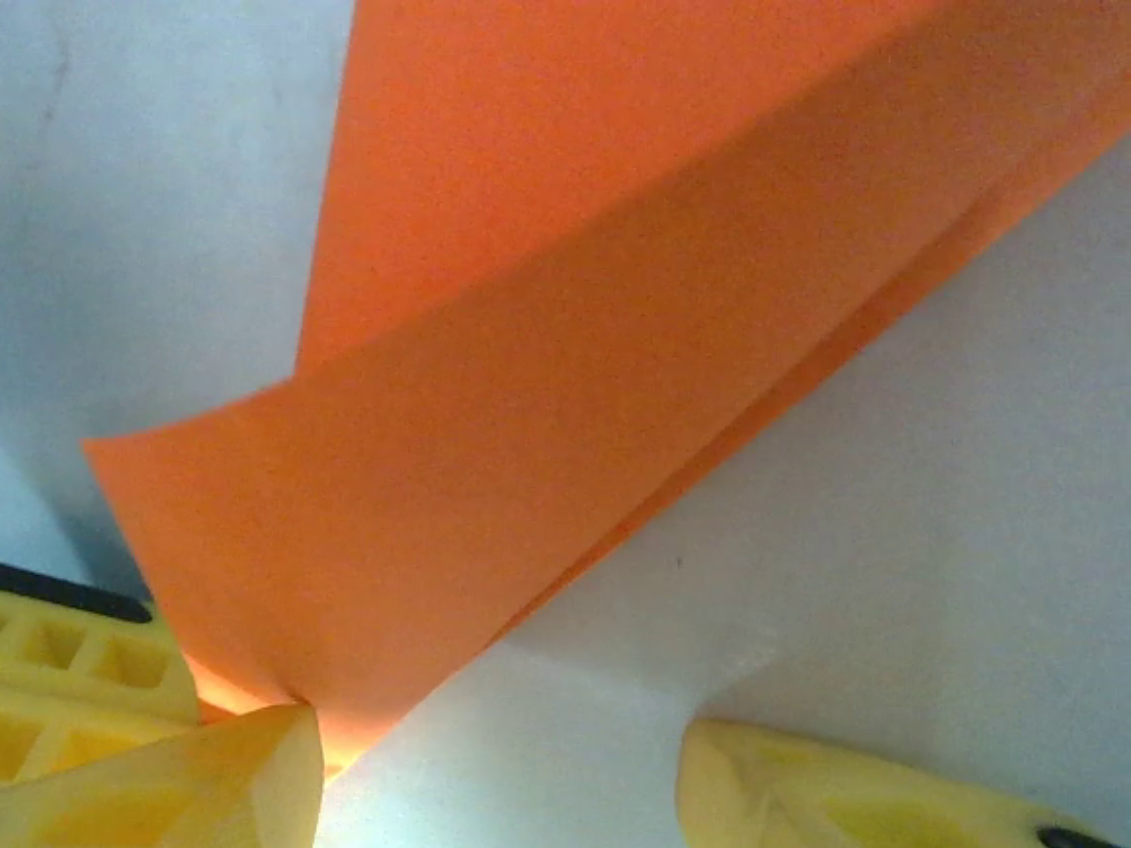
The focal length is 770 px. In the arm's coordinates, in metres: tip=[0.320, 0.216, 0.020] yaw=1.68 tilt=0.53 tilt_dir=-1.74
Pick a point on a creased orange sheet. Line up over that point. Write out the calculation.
Creased orange sheet: at (608, 235)
Spot straight below the gripper: (546, 705)
Offset right in the image ≈ 0.010 m
Offset up in the image ≈ 0.059 m
Image right, in the arm's axes = (cos(yaw), sin(yaw)) = (cos(1.68), sin(1.68)) = (-0.109, 0.994)
Image up, in the arm's axes = (-sin(yaw), cos(yaw)) = (-0.994, -0.109)
Move = offset right × image right + offset up × image up = 0.010 × (-0.109, 0.994) + 0.059 × (-0.994, -0.109) = (-0.060, 0.004) m
Goal = tip + move = (0.320, 0.216) + (-0.060, 0.004) = (0.260, 0.220) m
Distance to move = √((-0.060)² + 0.004²) = 0.060 m
Lined up to begin with (within 0.02 m)? 0.060 ≥ 0.02, so no
